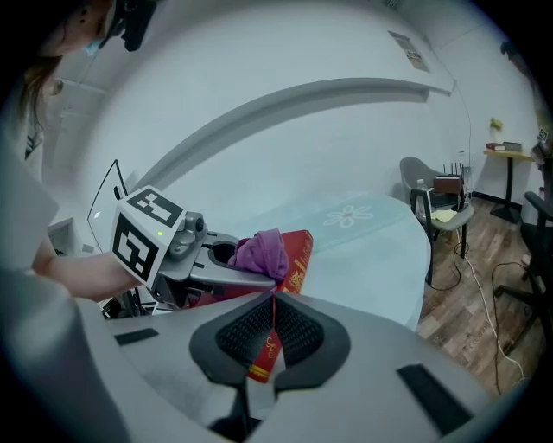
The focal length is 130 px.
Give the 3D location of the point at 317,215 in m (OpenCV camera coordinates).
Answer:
(0.156, -0.039, 0.486)

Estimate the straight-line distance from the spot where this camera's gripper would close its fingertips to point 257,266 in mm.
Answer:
43

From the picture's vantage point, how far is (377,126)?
2.432 feet

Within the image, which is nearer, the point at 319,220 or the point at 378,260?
the point at 378,260

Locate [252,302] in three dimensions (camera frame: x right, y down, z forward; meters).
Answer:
(-0.018, 0.059, 0.090)

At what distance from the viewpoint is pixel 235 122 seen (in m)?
0.75

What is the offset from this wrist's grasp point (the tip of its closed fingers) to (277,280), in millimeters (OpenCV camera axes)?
(8, 20, 56)

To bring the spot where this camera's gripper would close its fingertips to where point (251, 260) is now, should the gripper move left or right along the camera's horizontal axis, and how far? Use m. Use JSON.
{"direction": "left", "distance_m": 0.022}

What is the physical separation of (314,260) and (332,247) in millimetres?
51

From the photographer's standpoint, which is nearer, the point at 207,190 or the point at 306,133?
the point at 306,133

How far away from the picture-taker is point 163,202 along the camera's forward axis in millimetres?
127

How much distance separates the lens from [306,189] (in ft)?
3.03

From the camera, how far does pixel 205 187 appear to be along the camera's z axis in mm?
904

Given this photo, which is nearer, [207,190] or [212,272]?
[212,272]

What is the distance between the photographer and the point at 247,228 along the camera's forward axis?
2.432 ft

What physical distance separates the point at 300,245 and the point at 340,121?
40.41 inches

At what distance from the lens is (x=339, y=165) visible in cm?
86.2

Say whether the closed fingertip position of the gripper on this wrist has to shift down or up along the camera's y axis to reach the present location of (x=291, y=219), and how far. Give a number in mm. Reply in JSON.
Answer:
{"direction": "up", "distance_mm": 79}

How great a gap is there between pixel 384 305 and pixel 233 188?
98.7cm

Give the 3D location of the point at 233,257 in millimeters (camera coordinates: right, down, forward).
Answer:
(-57, 43, 166)

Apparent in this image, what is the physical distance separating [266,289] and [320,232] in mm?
255

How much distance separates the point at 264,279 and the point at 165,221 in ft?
0.42

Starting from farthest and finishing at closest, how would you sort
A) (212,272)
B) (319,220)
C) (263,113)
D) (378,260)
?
(263,113), (319,220), (378,260), (212,272)

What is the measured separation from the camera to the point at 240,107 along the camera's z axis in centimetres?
61.9

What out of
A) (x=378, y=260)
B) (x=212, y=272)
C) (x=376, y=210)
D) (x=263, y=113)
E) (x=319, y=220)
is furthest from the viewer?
(x=263, y=113)

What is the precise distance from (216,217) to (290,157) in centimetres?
72.5

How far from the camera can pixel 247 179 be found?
895mm
